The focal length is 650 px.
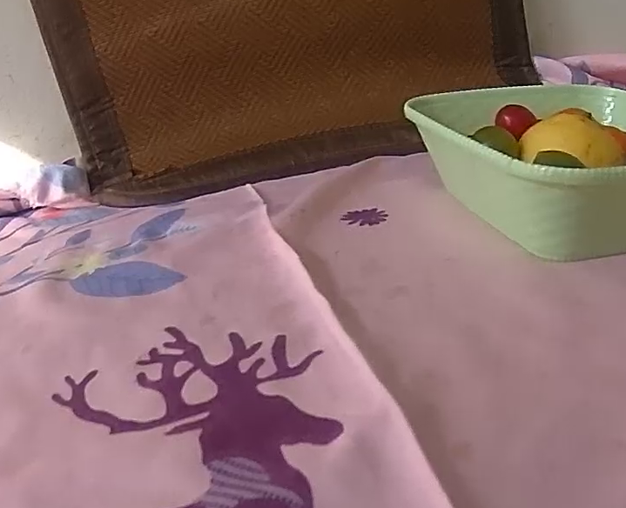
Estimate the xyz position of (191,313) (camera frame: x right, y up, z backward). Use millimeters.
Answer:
(-56, -27, -297)

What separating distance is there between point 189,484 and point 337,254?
0.161m

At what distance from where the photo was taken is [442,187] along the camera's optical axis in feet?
1.324

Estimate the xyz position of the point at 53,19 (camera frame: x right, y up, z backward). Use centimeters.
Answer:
(-20.1, 19.5, -46.2)

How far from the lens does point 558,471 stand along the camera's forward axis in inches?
7.41

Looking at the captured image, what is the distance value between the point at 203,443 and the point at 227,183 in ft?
0.890

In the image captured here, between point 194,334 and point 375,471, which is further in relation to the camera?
point 194,334

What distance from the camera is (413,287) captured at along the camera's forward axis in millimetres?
294

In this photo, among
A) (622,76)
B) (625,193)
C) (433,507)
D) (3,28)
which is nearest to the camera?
(433,507)

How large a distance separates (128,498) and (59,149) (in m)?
0.396

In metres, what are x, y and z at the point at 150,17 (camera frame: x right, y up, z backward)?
(-0.126, 0.191, -0.479)

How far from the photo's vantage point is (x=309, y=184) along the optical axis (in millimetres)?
434

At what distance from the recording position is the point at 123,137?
513 mm

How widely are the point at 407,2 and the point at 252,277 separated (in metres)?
0.314

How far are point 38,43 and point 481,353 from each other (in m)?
0.425

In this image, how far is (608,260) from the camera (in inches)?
11.90

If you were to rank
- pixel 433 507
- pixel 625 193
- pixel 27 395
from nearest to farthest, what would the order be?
pixel 433 507 → pixel 27 395 → pixel 625 193

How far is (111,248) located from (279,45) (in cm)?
22.6

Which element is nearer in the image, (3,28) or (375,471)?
(375,471)

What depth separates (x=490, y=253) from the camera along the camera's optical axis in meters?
0.318

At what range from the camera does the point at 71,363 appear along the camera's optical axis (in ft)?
0.894

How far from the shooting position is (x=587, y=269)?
29.6 cm

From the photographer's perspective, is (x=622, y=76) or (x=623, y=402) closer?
(x=623, y=402)
